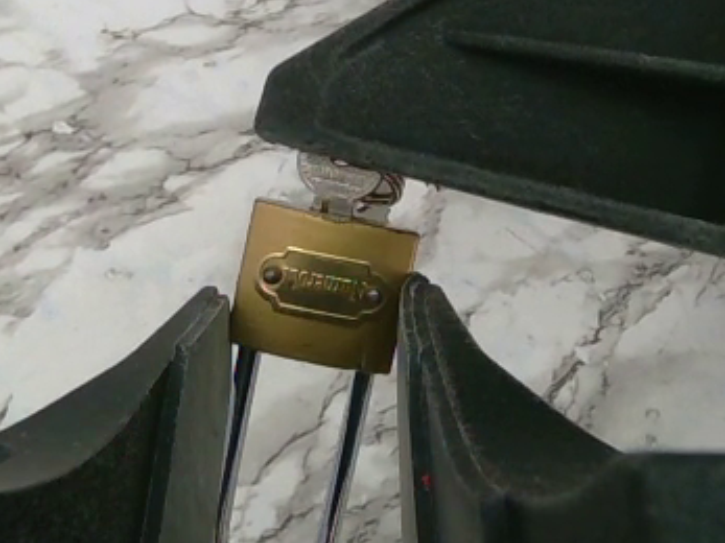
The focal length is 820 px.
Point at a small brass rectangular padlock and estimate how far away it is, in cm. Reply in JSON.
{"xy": [320, 274], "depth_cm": 13.9}
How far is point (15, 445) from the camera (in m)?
0.078
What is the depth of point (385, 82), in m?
0.135
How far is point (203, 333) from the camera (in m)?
0.117
